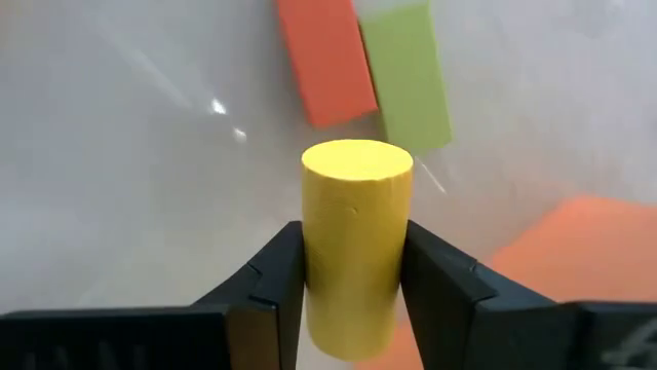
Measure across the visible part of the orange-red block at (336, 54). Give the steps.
Actual size ≈ 3.0 cm
Opposite edges: (291, 65), (362, 48)
Size in the image = √((362 - 291)² + (65 - 48)²) = 73 px
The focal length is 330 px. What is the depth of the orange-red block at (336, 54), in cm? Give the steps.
Depth = focal length · actual size / size in the image = 330 · 3.0 / 73 = 13.6 cm
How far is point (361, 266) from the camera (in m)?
0.085
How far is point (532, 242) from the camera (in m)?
0.176
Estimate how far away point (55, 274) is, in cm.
16.7
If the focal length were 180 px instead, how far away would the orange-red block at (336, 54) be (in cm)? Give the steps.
Depth = focal length · actual size / size in the image = 180 · 3.0 / 73 = 7.4 cm
